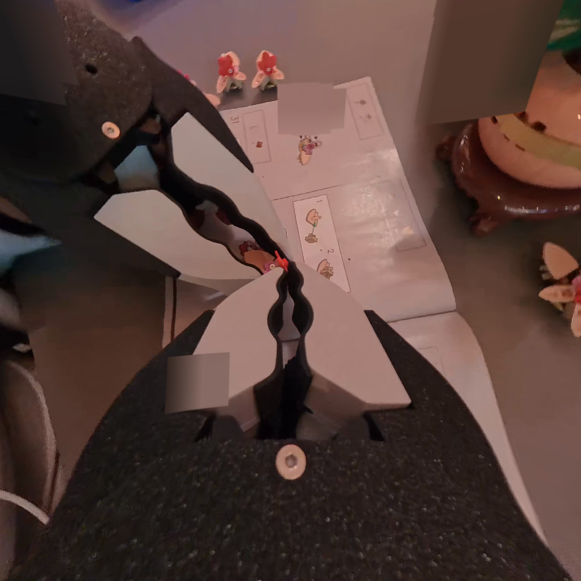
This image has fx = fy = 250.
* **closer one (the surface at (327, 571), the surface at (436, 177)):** The surface at (327, 571).
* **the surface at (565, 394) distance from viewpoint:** 12.3 cm.
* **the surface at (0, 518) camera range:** 13.3 cm.
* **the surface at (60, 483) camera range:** 15.1 cm.
